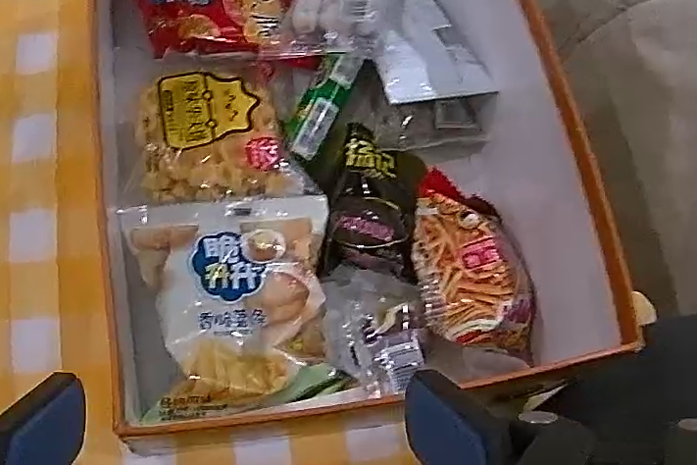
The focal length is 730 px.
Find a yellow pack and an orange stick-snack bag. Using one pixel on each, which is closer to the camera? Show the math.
Yellow pack: at (204, 136), depth ≈ 38.2 cm
Orange stick-snack bag: at (472, 272), depth ≈ 34.3 cm
Comparison: 34.3 < 38.2
Answer: orange stick-snack bag
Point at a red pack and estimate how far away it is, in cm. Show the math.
Position in the image: (206, 7)
Edge pixels: (136, 7), (288, 9)
Span in pixels = sqrt((288 - 136)^2 + (9 - 7)^2) = 152 px
Actual span ≈ 9.2 cm
Depth = focal length * actual span / span in pixels = 730 * 9.2 / 152 = 44.2 cm
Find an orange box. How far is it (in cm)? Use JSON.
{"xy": [550, 71], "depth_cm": 32.5}
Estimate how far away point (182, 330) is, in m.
0.343
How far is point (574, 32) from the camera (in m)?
0.615
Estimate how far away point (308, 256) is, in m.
0.370
